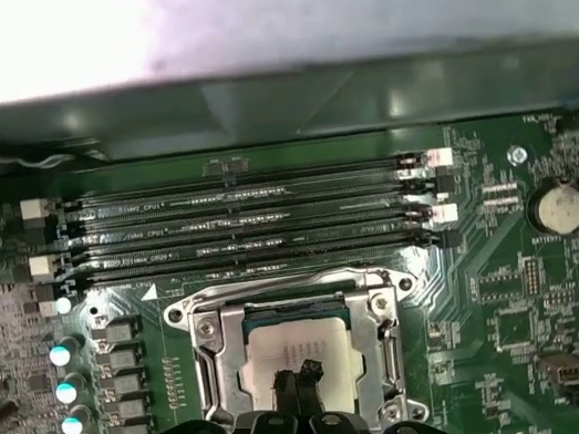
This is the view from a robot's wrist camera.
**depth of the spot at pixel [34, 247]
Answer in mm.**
I'd say 153 mm.

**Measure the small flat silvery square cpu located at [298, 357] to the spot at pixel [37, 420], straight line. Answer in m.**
approx 0.110 m

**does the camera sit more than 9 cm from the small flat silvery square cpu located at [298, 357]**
yes

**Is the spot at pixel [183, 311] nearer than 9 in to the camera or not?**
yes

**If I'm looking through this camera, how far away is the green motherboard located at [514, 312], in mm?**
The green motherboard located at [514, 312] sits about 190 mm away.

